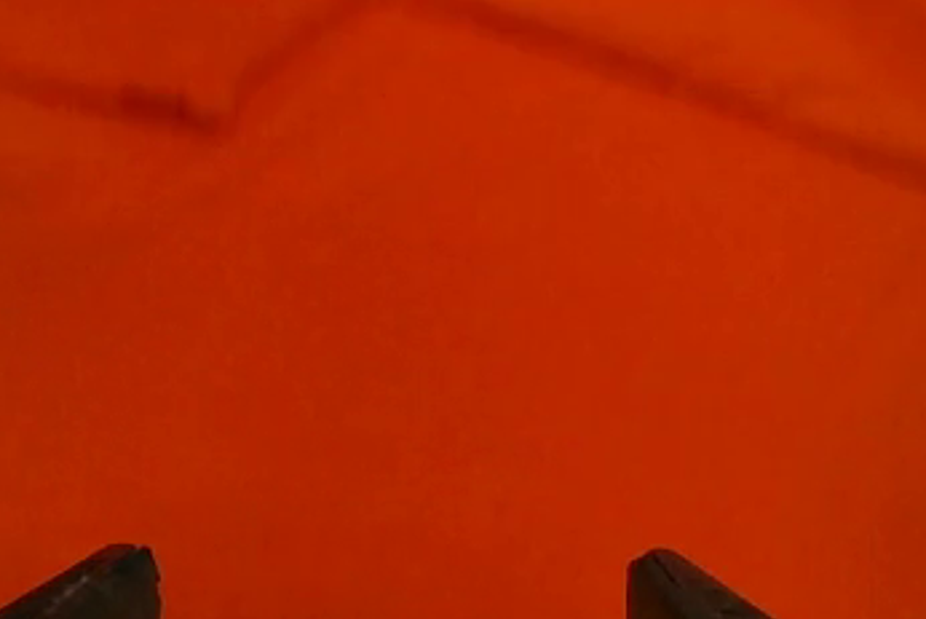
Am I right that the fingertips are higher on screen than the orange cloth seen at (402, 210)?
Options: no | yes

no

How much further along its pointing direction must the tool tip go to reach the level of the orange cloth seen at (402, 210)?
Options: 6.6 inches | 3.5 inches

6.6 inches

